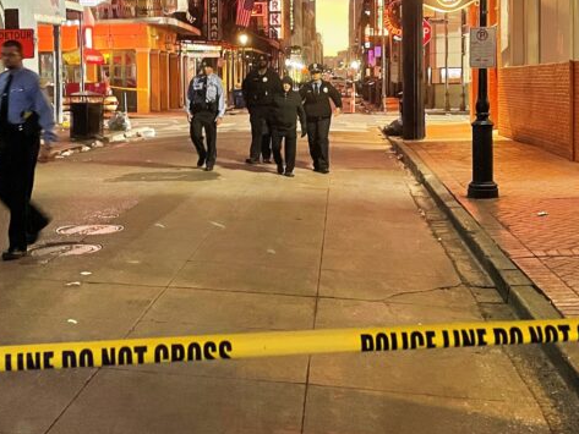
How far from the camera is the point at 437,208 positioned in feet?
44.7

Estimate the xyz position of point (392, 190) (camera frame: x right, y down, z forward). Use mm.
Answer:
(1614, -423, 15777)

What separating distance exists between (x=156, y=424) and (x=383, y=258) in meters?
5.17

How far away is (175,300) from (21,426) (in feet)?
9.14

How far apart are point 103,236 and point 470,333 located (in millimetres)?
7029

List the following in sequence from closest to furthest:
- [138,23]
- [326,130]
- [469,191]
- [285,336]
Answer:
[285,336] < [469,191] < [326,130] < [138,23]

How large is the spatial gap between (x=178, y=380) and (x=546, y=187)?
31.4 ft

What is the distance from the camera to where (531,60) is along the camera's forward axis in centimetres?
2139

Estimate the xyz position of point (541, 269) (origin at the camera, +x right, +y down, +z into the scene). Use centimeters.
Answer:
(210, 44, 839)

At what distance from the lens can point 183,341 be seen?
4129mm

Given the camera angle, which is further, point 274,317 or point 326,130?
point 326,130

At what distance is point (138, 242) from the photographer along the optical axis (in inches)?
406

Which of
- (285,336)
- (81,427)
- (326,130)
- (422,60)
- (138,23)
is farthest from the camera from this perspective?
(138,23)

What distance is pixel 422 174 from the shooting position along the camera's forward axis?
1678 cm

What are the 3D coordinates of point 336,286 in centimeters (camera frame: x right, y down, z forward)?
(39, 59, 839)

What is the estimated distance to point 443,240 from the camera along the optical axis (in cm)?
1113

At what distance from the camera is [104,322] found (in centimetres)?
687

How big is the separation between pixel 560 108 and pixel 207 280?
39.4ft

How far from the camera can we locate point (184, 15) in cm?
5271

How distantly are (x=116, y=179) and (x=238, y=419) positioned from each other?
11919 millimetres

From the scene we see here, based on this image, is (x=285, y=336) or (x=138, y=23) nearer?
(x=285, y=336)

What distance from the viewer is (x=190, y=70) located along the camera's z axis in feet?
184
